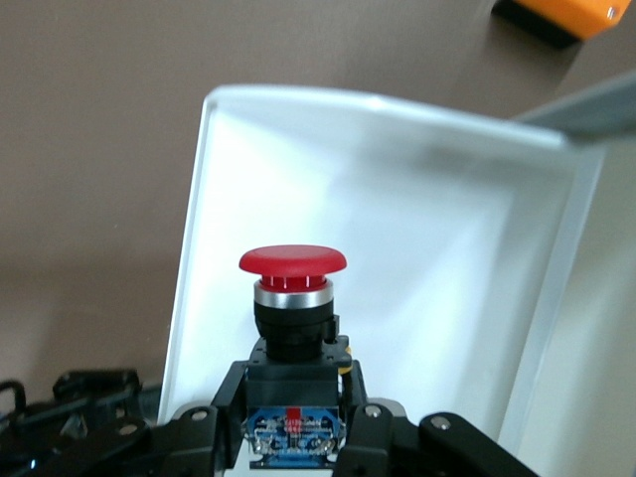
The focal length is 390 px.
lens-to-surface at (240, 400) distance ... 13.7 centimetres
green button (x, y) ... not in view
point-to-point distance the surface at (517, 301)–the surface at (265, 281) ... 18.7 centimetres
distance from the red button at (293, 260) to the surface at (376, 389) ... 15.6 centimetres
